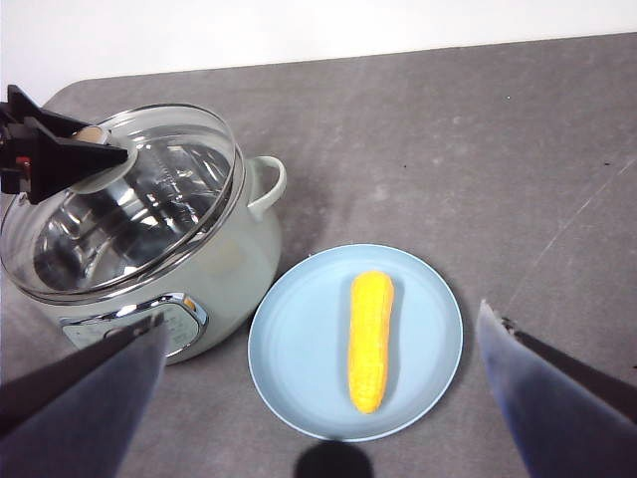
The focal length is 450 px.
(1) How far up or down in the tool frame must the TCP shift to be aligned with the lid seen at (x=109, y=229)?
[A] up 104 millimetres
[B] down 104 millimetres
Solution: [B]
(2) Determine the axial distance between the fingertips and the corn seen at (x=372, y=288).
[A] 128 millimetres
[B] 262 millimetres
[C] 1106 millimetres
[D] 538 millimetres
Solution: [B]
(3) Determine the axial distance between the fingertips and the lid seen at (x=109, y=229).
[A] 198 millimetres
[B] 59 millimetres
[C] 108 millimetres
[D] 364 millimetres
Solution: [D]
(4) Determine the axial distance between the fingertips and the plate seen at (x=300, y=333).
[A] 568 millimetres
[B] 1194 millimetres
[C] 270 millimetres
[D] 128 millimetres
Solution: [C]
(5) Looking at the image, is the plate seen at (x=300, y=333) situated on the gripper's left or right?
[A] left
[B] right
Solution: [A]
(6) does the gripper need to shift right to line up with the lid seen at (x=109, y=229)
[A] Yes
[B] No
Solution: [B]
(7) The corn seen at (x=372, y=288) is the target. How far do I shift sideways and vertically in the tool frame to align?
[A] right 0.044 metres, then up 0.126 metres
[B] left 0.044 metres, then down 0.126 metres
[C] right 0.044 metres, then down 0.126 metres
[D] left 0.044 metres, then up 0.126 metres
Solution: [C]
